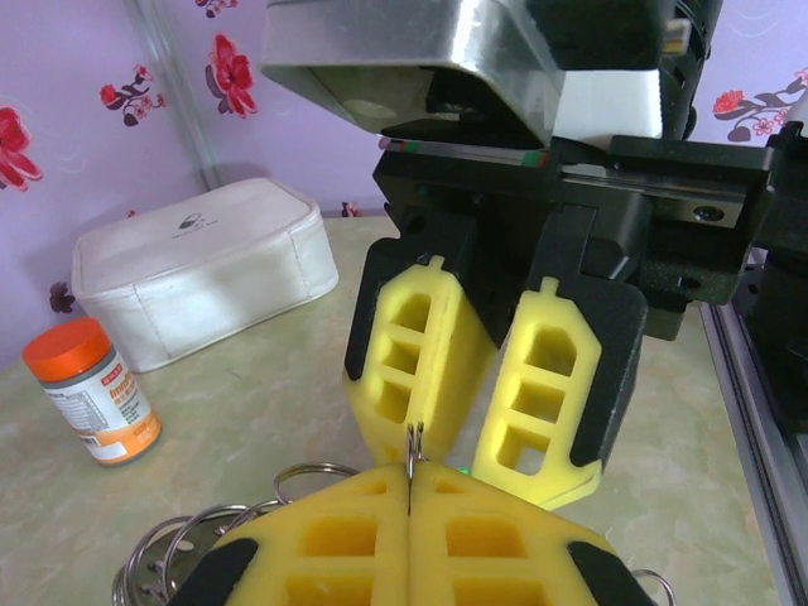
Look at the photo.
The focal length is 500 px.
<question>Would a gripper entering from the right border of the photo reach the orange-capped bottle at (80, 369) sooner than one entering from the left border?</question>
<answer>no</answer>
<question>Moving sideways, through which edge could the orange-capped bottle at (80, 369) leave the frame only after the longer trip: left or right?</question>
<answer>right</answer>
